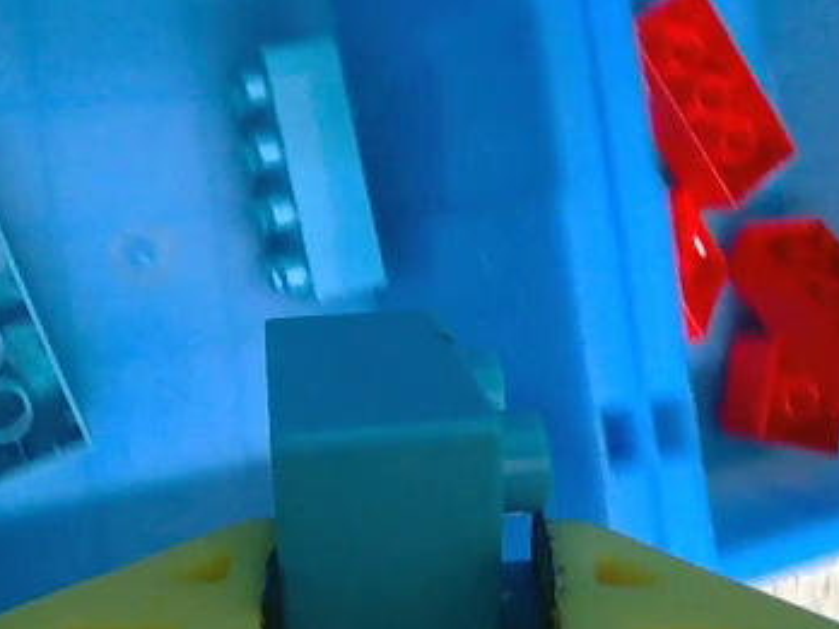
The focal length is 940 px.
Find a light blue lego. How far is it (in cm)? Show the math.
Location: (379, 545)
Endpoints: (278, 566), (499, 554)
Apparent span = √((499 - 278)² + (566 - 554)²) = 221 px
Physical span ≈ 1.9 cm
Depth = focal length × physical span / apparent span = 940 × 1.9 / 221 = 8.1 cm
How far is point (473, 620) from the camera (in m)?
0.081
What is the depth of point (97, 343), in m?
0.243
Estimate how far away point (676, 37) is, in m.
0.289
